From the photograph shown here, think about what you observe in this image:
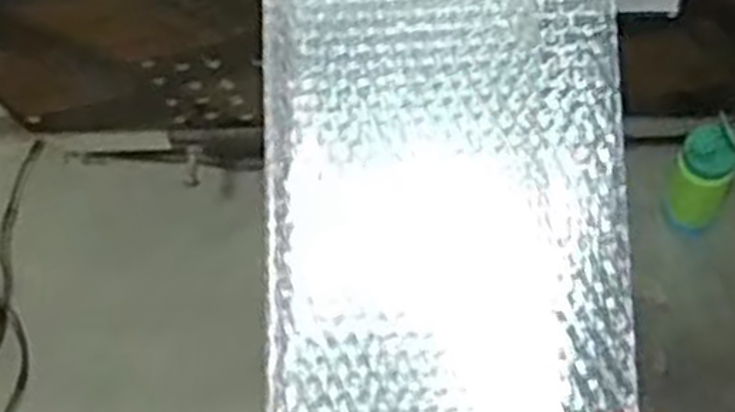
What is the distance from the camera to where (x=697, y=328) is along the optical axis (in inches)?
51.94

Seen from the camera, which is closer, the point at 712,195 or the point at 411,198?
the point at 411,198

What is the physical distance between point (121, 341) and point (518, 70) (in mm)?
898

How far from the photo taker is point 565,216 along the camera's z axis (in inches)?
24.63

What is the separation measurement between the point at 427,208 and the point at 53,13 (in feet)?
2.21

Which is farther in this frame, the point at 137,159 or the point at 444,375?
the point at 137,159

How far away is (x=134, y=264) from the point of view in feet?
4.59

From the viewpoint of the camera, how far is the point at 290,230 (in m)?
0.65

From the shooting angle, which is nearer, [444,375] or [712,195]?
[444,375]

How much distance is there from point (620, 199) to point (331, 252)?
0.587 ft

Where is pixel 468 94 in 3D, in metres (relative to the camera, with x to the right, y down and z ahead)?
(0.063, -0.069, 0.641)

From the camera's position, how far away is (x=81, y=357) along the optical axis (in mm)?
1416

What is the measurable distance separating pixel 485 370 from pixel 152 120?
0.83m

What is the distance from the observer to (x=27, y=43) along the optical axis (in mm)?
1209

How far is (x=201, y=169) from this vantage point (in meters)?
1.37

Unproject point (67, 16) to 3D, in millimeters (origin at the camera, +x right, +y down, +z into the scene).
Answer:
(-322, -208, 1171)

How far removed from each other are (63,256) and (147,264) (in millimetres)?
127

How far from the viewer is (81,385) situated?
140.7 cm

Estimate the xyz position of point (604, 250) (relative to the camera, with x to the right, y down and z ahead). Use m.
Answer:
(0.143, 0.028, 0.620)

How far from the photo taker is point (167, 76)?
123.3cm

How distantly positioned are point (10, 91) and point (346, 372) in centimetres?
79.3
